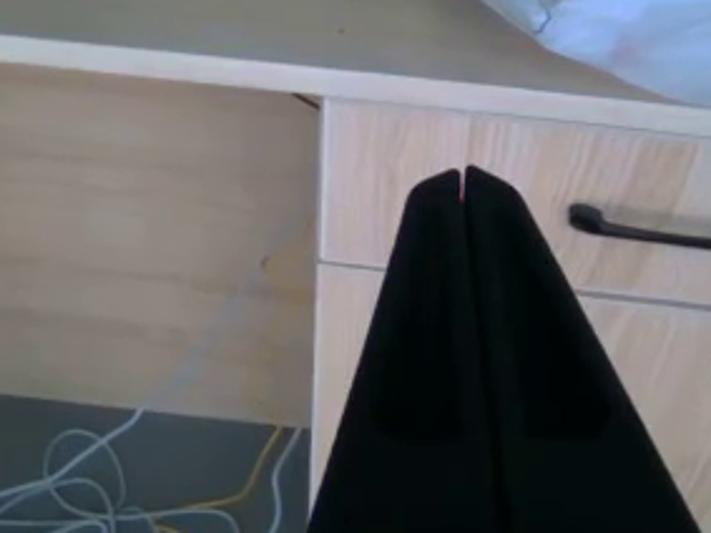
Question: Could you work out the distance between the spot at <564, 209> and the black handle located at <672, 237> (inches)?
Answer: About 2.9 in apart.

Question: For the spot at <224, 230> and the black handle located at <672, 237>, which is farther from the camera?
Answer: The spot at <224, 230>, it's more distant.

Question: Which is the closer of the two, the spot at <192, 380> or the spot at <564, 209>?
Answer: The spot at <564, 209> is in front.

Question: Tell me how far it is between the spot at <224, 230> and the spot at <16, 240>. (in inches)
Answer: Somewhere around 13.5 in.

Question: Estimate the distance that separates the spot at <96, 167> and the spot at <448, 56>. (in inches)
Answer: I'd say 32.1 in.

